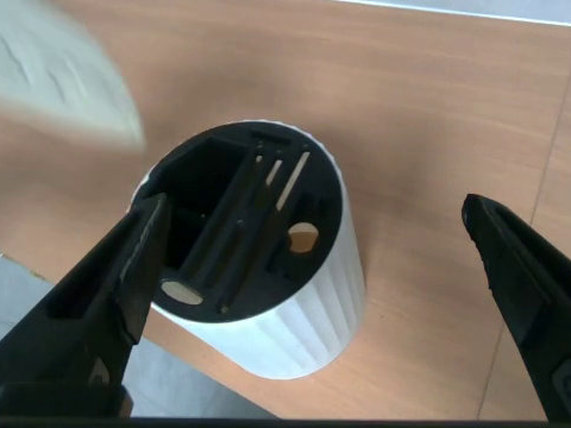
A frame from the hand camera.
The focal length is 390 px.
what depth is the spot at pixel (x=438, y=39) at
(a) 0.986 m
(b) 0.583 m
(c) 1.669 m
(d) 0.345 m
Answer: b
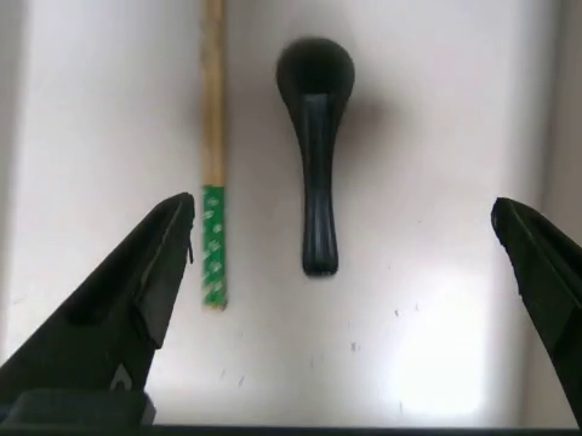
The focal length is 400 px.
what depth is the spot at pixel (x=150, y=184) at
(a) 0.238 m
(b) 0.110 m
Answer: a
